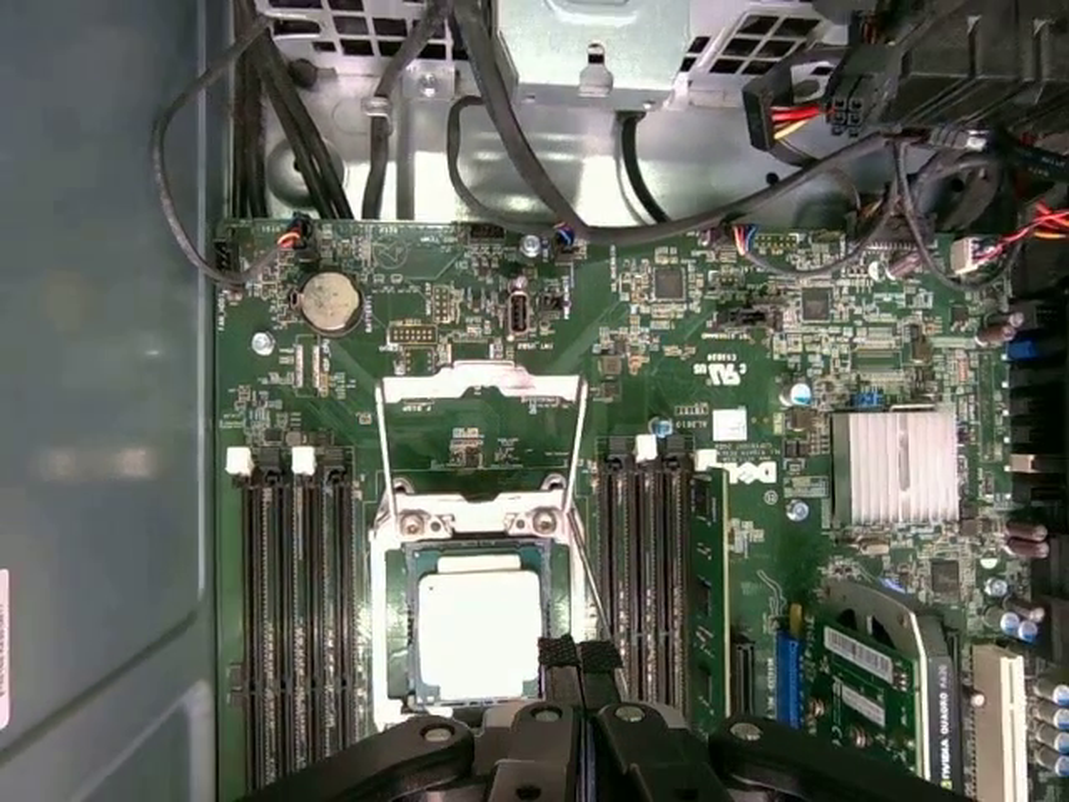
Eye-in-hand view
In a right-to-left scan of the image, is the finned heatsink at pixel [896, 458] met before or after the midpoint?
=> before
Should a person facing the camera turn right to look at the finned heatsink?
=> no
